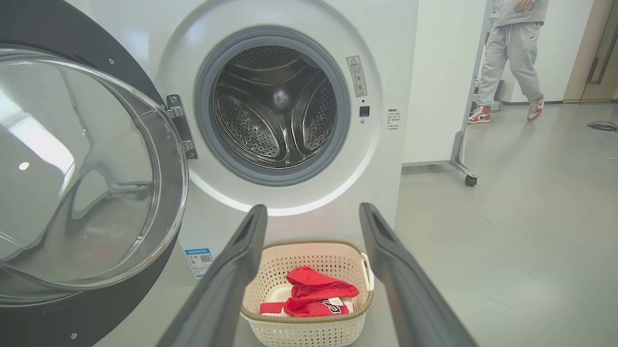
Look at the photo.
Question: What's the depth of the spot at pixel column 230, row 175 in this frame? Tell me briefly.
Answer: Close to 58.4 cm.

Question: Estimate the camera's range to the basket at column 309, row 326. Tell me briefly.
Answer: Around 47.1 cm.

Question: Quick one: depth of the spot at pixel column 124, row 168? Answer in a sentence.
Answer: The depth is 35.5 cm.

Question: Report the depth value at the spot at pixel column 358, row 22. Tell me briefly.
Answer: 44.6 cm or so.

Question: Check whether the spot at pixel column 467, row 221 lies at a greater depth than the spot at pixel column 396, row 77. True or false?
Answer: True.

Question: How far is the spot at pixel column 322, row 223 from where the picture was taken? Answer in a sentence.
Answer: Its depth is about 66.3 cm.

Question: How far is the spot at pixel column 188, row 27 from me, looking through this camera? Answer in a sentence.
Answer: It's about 43.4 cm away.

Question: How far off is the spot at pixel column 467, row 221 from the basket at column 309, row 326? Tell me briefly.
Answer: About 95.0 cm.

